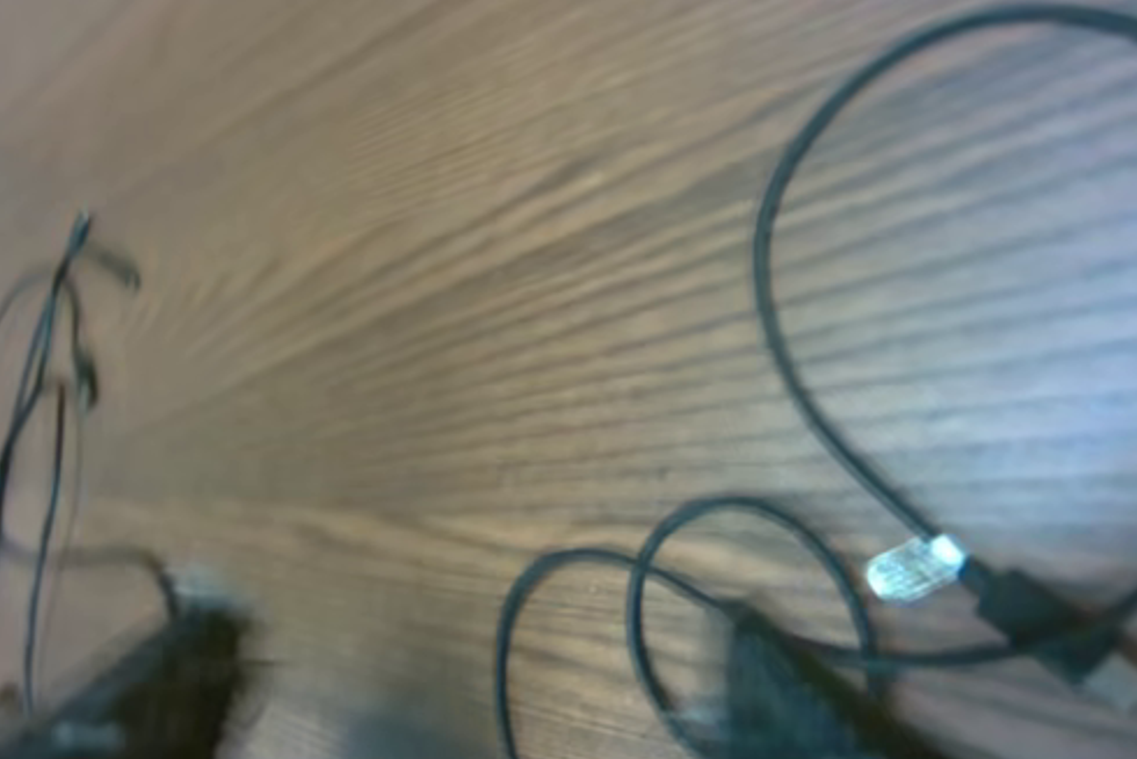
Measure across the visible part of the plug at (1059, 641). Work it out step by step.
True size ≈ 1.4 cm
Edges: (1044, 666), (1079, 609)
Size in pixels = √((1079 - 1044)² + (666 - 609)²) = 67 px
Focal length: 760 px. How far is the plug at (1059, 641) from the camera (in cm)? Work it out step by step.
Depth = focal length · true size / size in pixels = 760 · 1.4 / 67 = 15.9 cm
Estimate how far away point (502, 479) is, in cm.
25.4
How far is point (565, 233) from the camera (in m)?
0.250
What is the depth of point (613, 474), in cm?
22.5
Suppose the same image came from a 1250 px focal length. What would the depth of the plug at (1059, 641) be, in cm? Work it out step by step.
Depth = focal length · true size / size in pixels = 1250 · 1.4 / 67 = 26.1 cm
